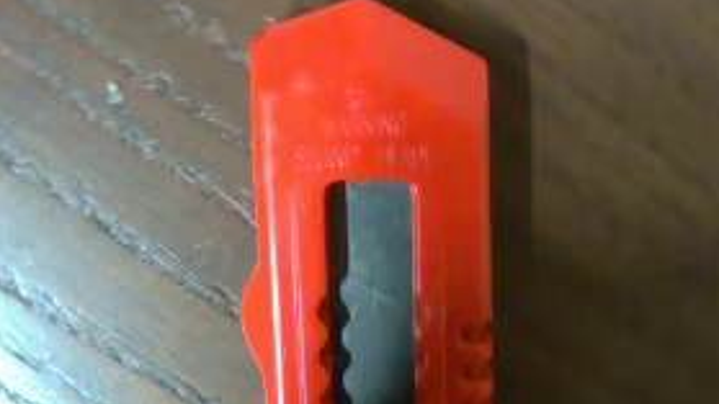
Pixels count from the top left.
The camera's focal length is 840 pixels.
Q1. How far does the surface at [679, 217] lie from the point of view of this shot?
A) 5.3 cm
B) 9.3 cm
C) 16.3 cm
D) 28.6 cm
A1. B

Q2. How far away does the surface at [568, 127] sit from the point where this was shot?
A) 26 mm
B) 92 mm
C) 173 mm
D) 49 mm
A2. B

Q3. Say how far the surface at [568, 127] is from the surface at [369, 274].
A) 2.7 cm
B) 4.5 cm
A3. A

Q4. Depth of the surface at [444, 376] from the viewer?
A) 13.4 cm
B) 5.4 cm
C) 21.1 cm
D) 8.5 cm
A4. D

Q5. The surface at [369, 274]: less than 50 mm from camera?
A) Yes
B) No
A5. B

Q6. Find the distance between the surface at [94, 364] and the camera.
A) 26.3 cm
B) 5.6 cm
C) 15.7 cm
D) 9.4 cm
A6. D

